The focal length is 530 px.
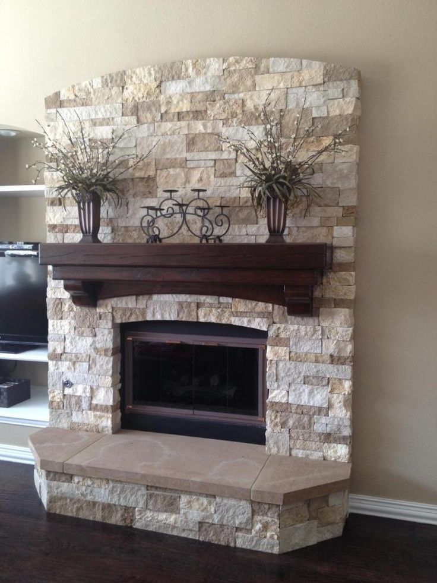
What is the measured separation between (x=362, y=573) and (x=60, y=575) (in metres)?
1.23

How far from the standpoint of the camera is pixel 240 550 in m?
2.34

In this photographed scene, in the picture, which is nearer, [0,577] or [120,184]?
[0,577]

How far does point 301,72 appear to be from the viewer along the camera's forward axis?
2516 mm

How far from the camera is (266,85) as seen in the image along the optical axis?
8.43ft

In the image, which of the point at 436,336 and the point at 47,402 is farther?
the point at 47,402

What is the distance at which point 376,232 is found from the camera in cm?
256

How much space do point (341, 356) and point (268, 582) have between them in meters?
1.02

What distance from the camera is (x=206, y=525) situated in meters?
2.39

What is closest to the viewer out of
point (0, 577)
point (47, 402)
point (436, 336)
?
point (0, 577)

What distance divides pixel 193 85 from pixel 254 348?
1368mm

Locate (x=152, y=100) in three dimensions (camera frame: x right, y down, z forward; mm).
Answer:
(-340, -979, 2734)

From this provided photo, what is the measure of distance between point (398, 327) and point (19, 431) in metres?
2.26

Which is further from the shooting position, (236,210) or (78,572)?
(236,210)

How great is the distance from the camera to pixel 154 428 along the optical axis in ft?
9.68

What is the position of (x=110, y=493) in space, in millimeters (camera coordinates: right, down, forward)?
(-515, 959, 2529)

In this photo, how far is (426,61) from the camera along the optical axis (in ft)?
7.96

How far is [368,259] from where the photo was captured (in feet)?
8.48

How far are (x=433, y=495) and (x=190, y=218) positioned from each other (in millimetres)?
1817

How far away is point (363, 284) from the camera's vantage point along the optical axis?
2604 millimetres

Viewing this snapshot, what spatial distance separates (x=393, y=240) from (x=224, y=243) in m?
0.82

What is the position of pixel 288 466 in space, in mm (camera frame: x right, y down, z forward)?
(331, 825, 2508)

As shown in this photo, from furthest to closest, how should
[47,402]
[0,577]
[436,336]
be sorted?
[47,402] → [436,336] → [0,577]
